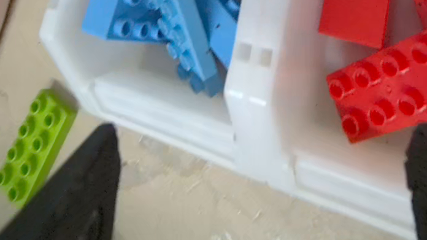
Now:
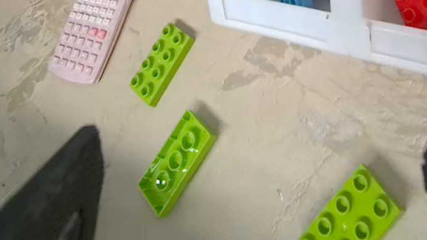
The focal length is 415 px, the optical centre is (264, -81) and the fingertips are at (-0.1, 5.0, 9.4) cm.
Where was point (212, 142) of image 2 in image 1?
out of view
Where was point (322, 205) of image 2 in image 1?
out of view
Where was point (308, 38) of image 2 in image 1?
[211, 154]
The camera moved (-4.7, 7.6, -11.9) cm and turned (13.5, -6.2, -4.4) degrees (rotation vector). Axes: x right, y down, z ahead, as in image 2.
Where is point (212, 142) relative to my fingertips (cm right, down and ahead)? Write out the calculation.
In image 1: out of view, so can't triangulate
Depth by eye ≈ 32.1 cm
Right of the camera ≈ -4.0 cm
Down from the camera ≈ 16.1 cm
Offset = (right, down, depth) - fingertips = (-4.0, 16.1, 32.1) - (-0.1, 5.0, 9.4) = (-3.9, 11.1, 22.7) cm
Would the fingertips close on that exact spot? no
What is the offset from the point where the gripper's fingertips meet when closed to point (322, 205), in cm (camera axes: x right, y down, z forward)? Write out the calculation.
In image 1: out of view, so can't triangulate
Depth by eye ≈ 27.5 cm
Right of the camera ≈ 3.8 cm
Down from the camera ≈ 17.8 cm
Offset = (right, down, depth) - fingertips = (3.8, 17.8, 27.5) - (-0.1, 5.0, 9.4) = (3.9, 12.8, 18.1) cm
Would the fingertips close on that exact spot? no
